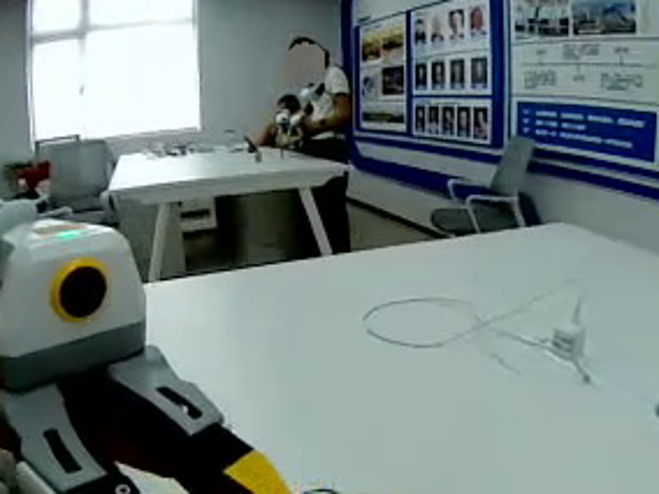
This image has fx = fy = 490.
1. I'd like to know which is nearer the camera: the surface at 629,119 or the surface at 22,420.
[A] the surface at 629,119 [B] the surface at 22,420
B
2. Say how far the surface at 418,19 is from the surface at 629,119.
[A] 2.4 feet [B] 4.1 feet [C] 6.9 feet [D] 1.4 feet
C
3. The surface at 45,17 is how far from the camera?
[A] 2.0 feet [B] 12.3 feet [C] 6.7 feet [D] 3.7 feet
B
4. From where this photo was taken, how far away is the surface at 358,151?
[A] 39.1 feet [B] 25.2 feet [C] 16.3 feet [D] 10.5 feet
C
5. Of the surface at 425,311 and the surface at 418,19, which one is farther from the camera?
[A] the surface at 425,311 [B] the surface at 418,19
B
